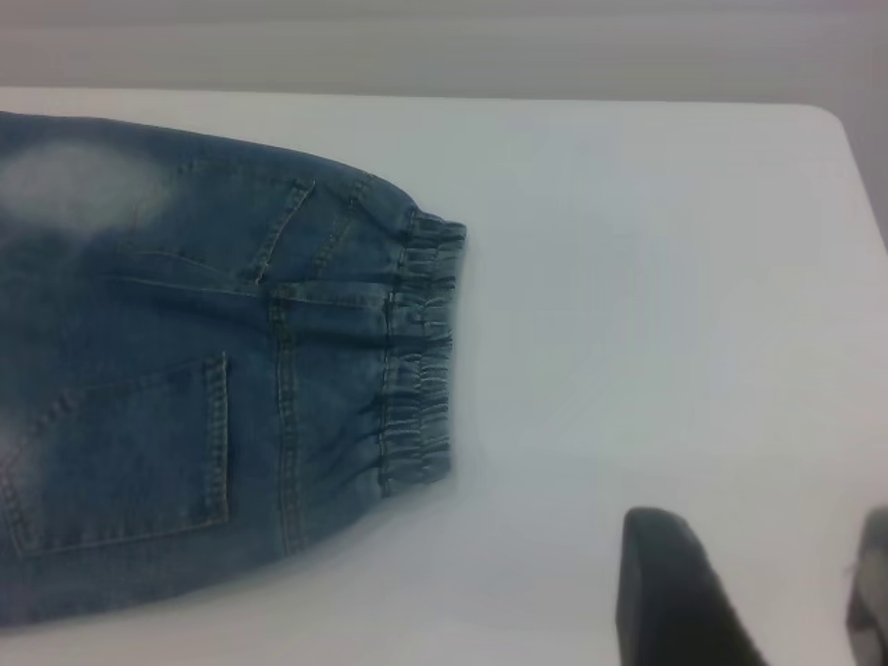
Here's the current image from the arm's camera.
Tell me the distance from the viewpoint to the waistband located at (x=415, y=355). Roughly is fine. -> 54 centimetres
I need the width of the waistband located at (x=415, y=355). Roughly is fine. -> 4 centimetres
